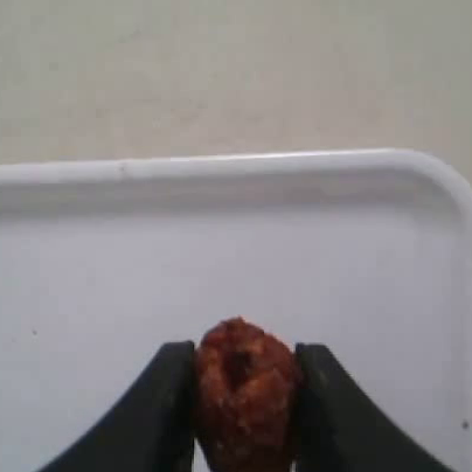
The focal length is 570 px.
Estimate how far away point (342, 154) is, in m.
0.183
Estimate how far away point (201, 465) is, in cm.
21.4
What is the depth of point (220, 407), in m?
0.098
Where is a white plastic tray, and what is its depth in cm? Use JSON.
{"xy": [30, 284], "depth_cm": 20.6}
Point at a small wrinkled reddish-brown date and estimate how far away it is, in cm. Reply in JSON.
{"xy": [249, 375], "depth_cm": 10.1}
